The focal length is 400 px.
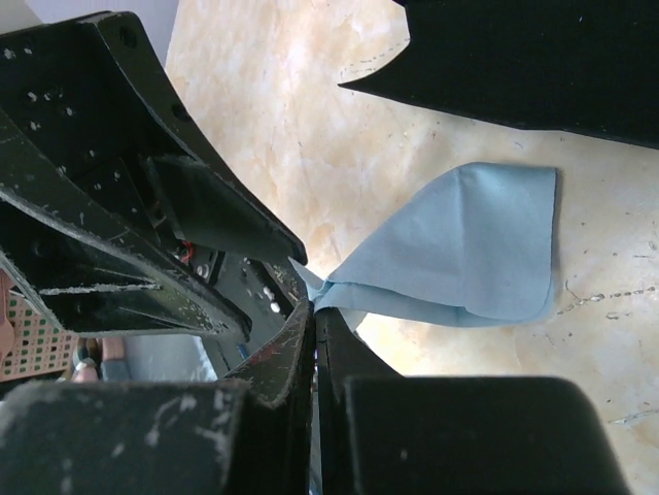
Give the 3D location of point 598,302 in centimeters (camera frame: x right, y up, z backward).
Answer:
(9.8, -1.9, -14.5)

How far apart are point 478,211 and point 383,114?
0.094m

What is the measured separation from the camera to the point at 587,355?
147 mm

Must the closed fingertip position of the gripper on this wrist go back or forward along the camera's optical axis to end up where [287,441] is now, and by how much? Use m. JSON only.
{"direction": "back", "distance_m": 0.098}

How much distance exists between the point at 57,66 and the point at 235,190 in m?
0.077

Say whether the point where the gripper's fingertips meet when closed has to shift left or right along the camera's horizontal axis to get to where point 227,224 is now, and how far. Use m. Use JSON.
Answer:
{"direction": "left", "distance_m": 0.042}

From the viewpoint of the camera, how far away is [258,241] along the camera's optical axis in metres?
0.178

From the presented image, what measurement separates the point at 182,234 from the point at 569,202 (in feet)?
0.567

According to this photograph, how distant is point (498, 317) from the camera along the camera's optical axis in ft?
0.553

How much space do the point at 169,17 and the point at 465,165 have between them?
1.951ft

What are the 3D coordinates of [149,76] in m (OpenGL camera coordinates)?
(-0.073, 0.070, -0.162)

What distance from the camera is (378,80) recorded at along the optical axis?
0.202 metres

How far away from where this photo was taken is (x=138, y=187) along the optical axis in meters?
0.184

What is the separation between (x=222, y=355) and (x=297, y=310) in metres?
0.260

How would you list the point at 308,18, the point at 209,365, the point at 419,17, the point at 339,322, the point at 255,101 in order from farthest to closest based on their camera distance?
1. the point at 209,365
2. the point at 255,101
3. the point at 308,18
4. the point at 419,17
5. the point at 339,322

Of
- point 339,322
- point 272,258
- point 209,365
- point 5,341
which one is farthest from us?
point 5,341

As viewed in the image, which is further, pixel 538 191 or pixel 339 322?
pixel 538 191

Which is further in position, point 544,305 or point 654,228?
point 544,305

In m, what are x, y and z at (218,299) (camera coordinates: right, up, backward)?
(-0.038, -0.017, -0.139)

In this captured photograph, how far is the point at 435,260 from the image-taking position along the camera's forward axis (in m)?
0.177

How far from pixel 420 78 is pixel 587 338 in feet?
0.435

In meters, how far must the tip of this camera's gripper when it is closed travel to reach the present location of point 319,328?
0.035

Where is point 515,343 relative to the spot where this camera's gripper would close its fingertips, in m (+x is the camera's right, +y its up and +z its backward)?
(0.081, -0.019, -0.019)

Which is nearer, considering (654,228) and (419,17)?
(654,228)

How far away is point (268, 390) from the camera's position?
0.230 ft

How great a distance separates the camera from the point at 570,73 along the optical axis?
0.146 metres

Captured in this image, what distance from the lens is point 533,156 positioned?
6.53 inches
